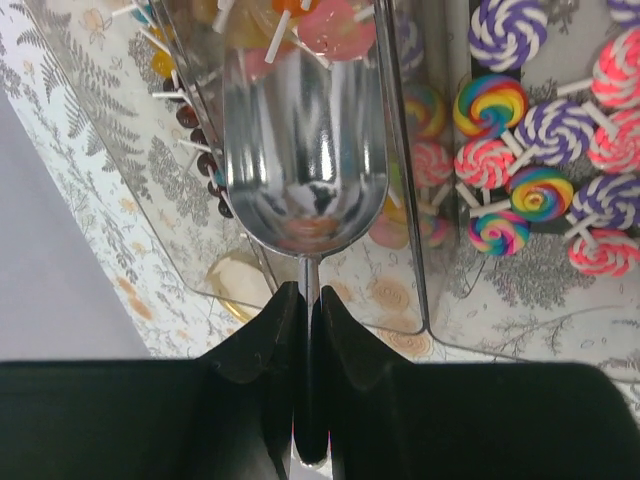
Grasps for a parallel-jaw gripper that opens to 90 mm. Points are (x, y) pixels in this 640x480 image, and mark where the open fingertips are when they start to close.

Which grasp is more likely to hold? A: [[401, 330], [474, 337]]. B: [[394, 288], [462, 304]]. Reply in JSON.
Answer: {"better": "B", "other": "misses"}

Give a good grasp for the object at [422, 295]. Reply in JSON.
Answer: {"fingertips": [[405, 293], [450, 298]]}

